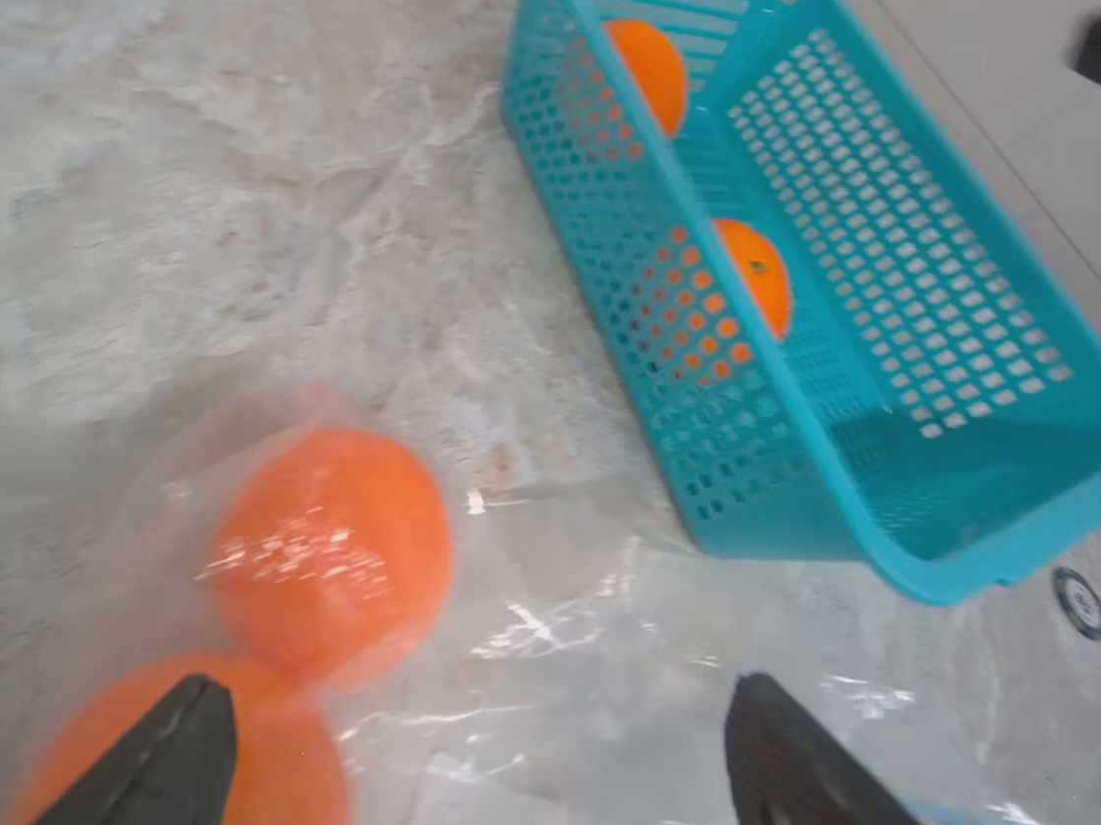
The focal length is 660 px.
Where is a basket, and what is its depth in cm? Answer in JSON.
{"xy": [936, 436], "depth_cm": 39.7}
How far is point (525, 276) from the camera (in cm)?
34.8
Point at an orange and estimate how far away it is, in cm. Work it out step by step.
Location: (330, 568)
Endpoints: (235, 502), (437, 612)
Size in pixels = √((437 − 235)² + (612 − 502)²) = 230 px
Real size ≈ 7.0 cm
Distance from the camera = focal length × real size / size in pixels = 660 × 7.0 / 230 = 20.1 cm
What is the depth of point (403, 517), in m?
0.209
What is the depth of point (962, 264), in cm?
38.9
